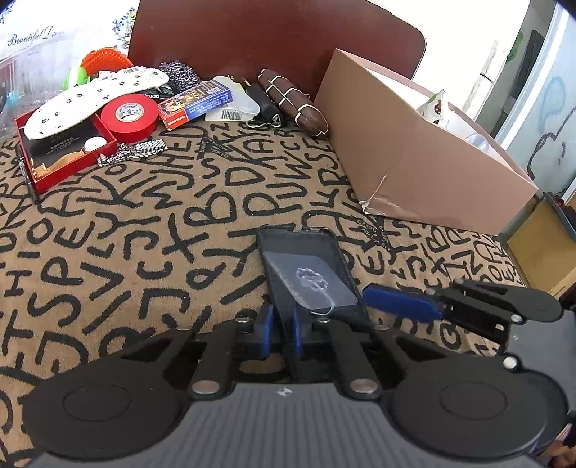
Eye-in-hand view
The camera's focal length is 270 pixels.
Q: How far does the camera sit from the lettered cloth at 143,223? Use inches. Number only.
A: 7.4
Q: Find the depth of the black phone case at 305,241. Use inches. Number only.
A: 8.1
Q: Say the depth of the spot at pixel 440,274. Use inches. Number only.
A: 9.8
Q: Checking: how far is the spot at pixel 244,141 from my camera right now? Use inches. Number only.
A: 11.5
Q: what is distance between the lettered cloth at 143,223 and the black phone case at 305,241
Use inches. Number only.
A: 5.0
